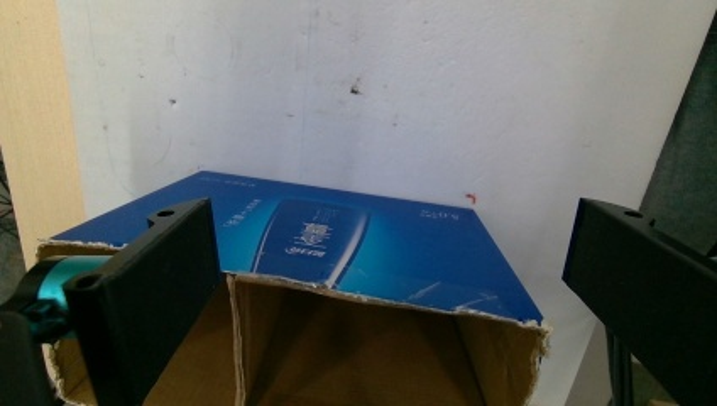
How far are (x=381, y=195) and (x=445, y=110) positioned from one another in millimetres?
88

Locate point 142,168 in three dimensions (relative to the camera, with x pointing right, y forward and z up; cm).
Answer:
(-19.1, 32.3, 3.1)

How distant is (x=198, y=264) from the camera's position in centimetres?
8.8

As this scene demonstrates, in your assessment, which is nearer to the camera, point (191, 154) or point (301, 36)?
point (301, 36)

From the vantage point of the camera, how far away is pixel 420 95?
0.962 ft

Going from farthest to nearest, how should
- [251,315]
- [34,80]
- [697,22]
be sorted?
1. [34,80]
2. [697,22]
3. [251,315]

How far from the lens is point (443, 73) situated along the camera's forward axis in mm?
287

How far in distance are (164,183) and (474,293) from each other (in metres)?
0.279

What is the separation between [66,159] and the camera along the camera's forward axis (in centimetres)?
33.6

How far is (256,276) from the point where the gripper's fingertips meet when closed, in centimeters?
8.4

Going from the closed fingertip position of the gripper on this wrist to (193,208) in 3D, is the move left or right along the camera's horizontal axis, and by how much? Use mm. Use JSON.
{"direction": "left", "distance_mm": 49}

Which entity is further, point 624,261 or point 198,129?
point 198,129

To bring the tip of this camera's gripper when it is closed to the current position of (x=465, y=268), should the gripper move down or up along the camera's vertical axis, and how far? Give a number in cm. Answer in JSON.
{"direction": "down", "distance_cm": 2.9}

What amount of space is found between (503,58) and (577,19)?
0.193 ft

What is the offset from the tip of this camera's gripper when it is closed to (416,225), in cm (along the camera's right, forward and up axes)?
(3.2, 14.8, -0.9)

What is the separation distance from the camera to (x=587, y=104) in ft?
0.949

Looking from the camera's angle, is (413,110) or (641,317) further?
(413,110)

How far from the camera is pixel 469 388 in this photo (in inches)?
9.71

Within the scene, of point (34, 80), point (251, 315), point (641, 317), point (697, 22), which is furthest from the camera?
point (34, 80)

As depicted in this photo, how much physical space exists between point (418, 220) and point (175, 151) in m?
0.216

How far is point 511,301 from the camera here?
0.180 m

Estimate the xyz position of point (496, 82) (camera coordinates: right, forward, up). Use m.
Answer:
(0.108, 0.288, 0.095)

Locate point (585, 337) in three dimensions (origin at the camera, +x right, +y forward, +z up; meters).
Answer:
(0.220, 0.353, -0.130)

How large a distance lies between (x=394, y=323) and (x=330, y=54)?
0.728ft

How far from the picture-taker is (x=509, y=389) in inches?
7.94

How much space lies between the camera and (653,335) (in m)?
0.074

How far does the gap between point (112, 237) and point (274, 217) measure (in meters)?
0.090
